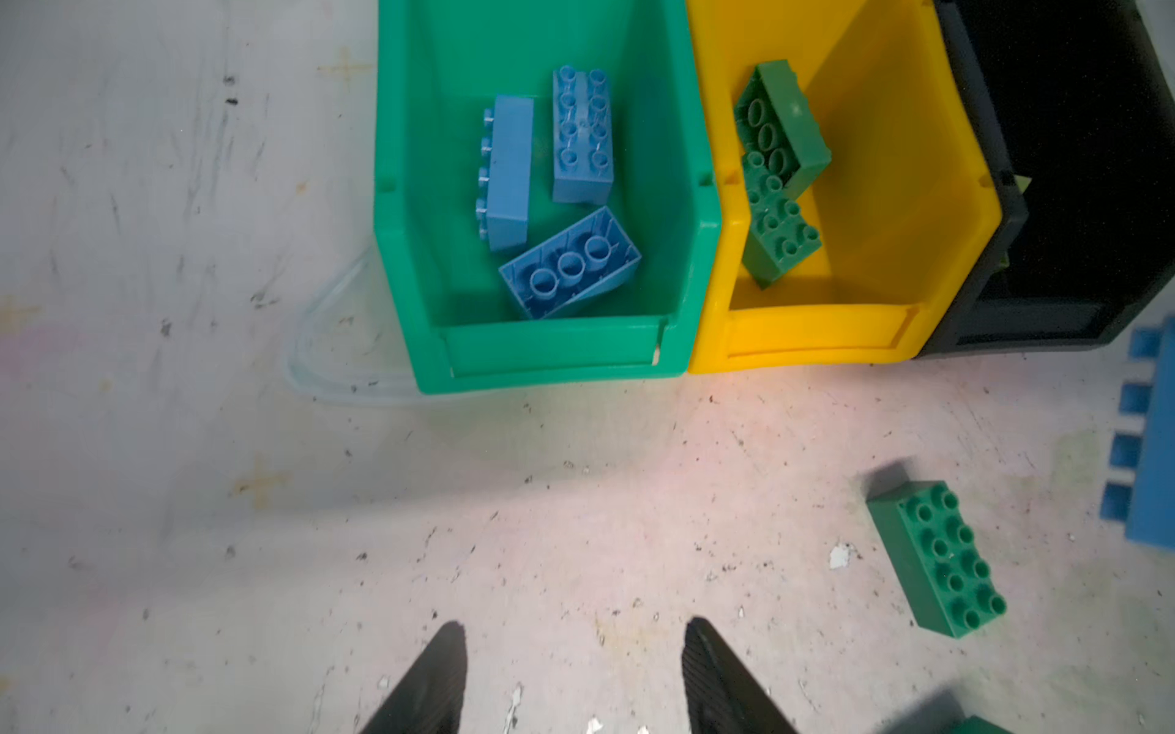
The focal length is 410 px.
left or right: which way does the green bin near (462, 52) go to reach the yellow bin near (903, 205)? right
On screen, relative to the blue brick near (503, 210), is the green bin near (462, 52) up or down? up
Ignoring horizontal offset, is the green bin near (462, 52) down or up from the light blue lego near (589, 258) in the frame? up
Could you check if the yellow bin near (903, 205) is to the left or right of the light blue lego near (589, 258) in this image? right
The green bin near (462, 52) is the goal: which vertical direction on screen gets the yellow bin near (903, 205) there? up
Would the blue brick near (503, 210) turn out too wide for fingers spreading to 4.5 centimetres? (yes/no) no
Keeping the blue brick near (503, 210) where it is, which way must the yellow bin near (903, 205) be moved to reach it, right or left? left
